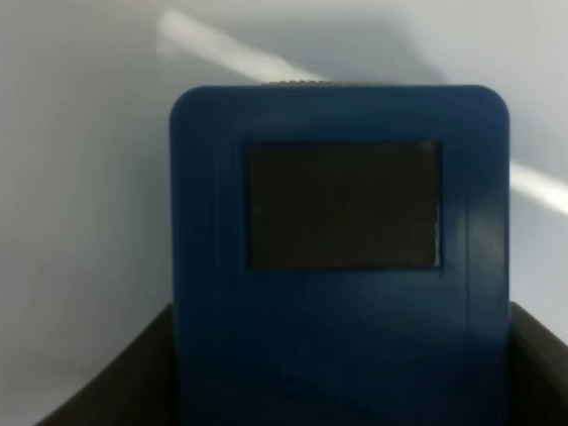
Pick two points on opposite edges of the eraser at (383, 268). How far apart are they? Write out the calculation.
True size ~ 5.2 cm
Edge pixels: (173, 268), (507, 268)
Size in pixels = 507 - 173 = 334 px
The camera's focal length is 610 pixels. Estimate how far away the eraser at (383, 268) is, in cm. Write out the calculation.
Depth = focal length * true size / size in pixels = 610 * 5.2 / 334 = 9.5 cm
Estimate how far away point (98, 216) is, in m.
0.145
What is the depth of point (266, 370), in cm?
9.5
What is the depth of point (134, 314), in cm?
14.7
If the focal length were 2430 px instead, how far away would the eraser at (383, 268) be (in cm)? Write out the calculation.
Depth = focal length * true size / size in pixels = 2430 * 5.2 / 334 = 37.8 cm
